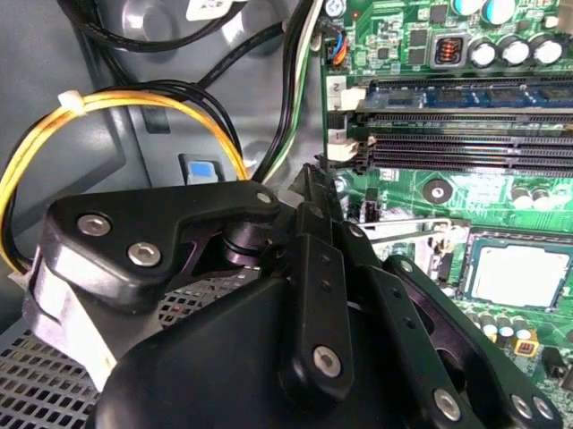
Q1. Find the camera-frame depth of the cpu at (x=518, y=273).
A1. 6.0 in

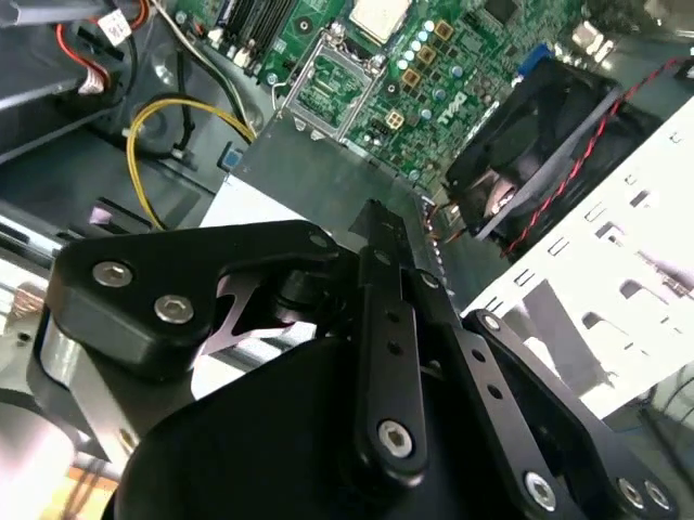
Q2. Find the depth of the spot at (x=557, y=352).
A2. 13.5 in

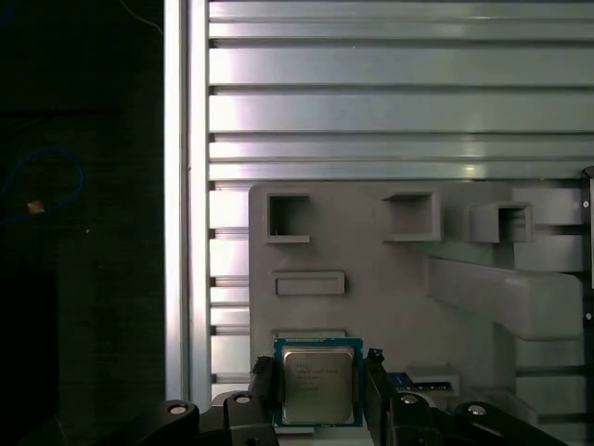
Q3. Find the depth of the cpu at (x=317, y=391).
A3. 5.8 in

